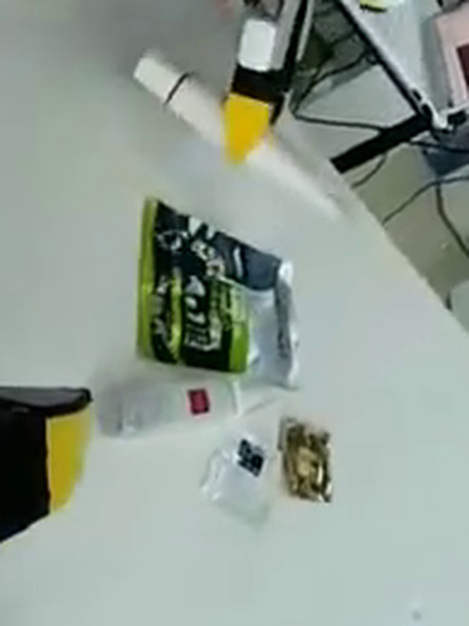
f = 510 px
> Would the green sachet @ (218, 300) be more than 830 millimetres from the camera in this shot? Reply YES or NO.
NO
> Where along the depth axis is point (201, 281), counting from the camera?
368 millimetres
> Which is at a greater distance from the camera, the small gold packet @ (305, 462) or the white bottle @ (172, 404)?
the small gold packet
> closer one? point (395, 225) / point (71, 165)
point (71, 165)
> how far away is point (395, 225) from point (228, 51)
2504 millimetres
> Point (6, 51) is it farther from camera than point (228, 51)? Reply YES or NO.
NO
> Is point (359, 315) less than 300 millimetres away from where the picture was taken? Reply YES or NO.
NO
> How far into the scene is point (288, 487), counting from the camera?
372 millimetres
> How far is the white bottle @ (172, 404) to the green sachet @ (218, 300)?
112 millimetres
